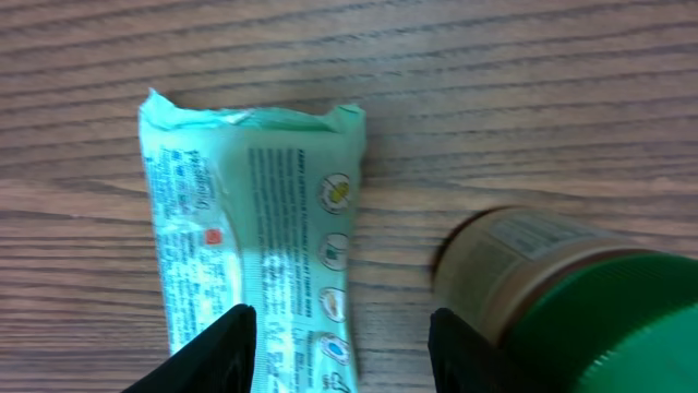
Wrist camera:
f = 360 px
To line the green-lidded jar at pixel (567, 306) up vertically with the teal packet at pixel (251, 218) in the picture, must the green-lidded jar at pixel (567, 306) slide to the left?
yes
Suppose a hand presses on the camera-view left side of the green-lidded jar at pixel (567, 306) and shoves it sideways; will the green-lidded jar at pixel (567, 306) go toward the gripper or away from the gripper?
away from the gripper
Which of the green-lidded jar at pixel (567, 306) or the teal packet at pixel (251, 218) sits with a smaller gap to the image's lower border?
the green-lidded jar
